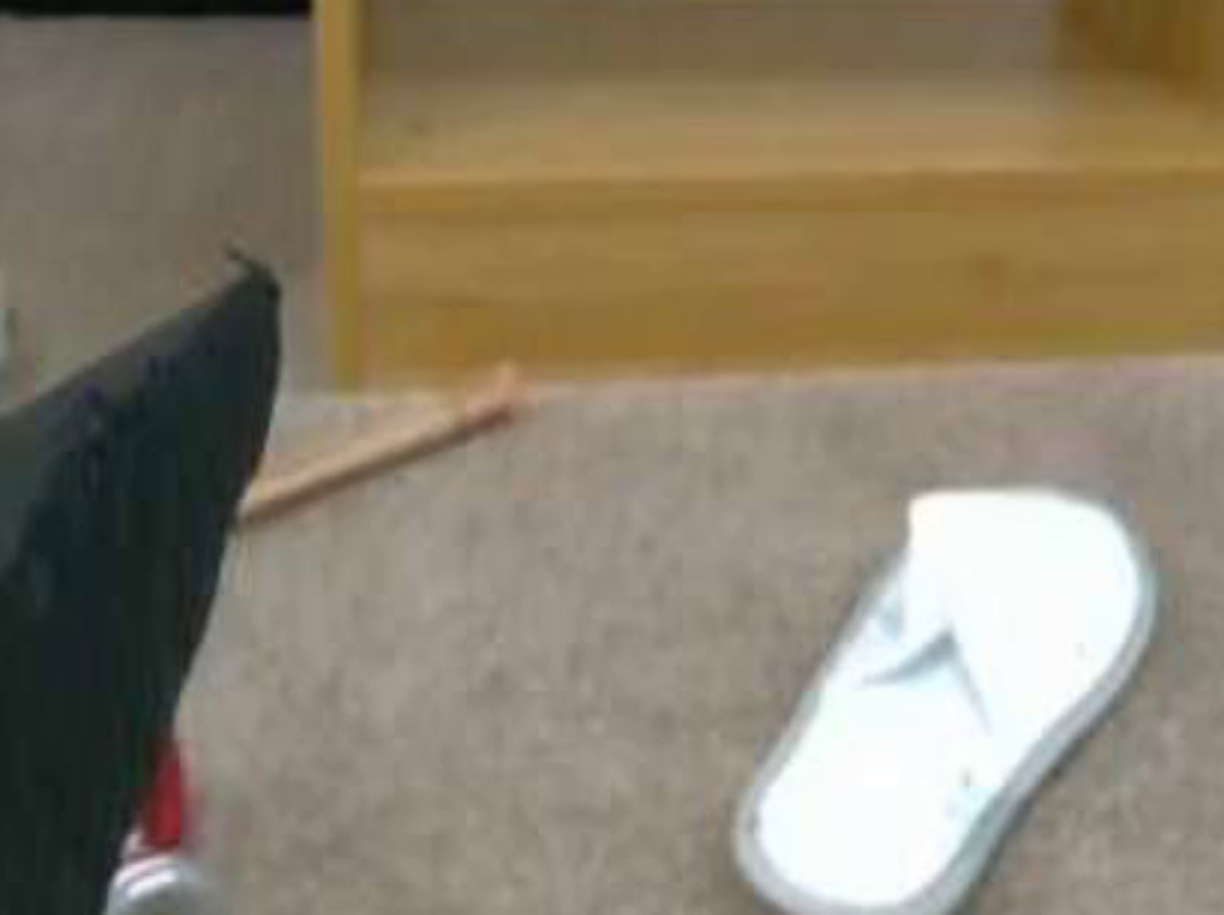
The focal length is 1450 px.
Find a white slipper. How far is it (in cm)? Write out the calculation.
Location: (989, 650)
Edges: (835, 648), (1051, 770)
Size in the image = sqrt((1051 - 835)**2 + (770 - 648)**2) = 248 px
Real size ~ 9.0 cm
Depth = focal length * real size / size in the image = 1450 * 9.0 / 248 = 52.6 cm
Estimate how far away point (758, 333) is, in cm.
80.0
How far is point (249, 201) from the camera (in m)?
0.962
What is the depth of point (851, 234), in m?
0.796
